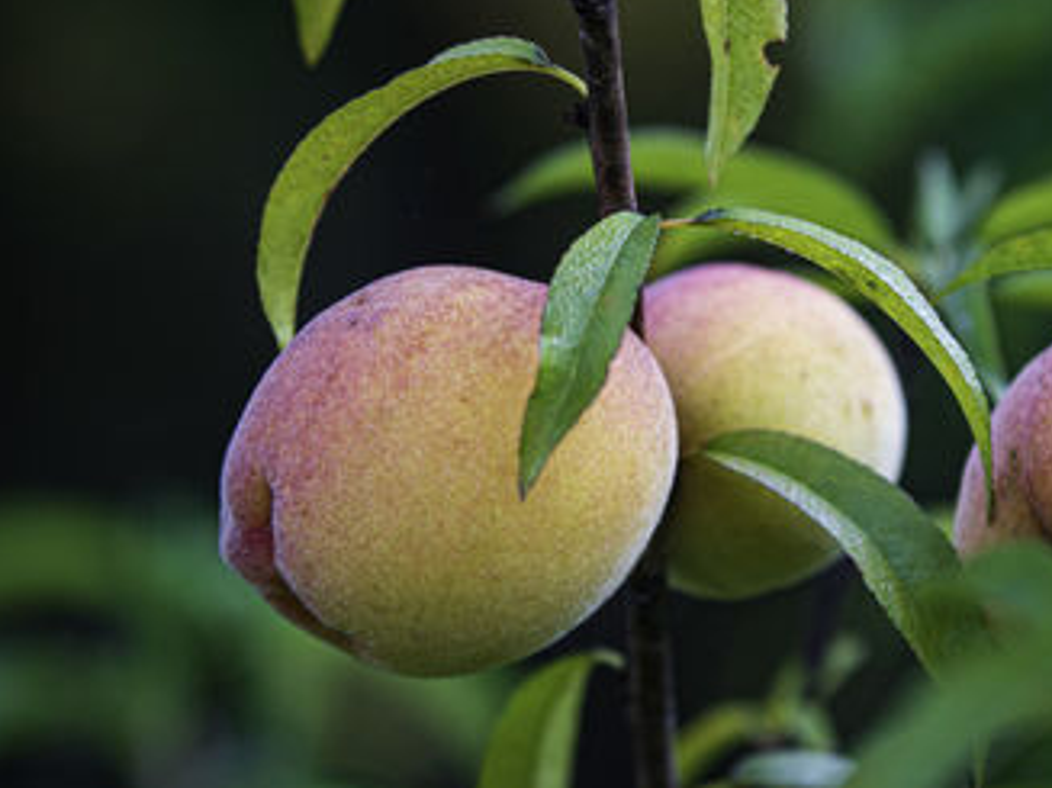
1. How far off is the green leaf at (693, 178) from whoever took this picture in inches?
~19.2 inches
2. Determine the distance from the green leaf at (693, 178) to the yellow-green peach at (439, 477). Give it in inches.
~6.4 inches
3. Check whether the distance from the camera to the point at (355, 397) is below 30 inches. Yes or no?
yes
4. Can you tell how far the yellow-green peach at (439, 477) is from the camera in inches?
~13.3 inches
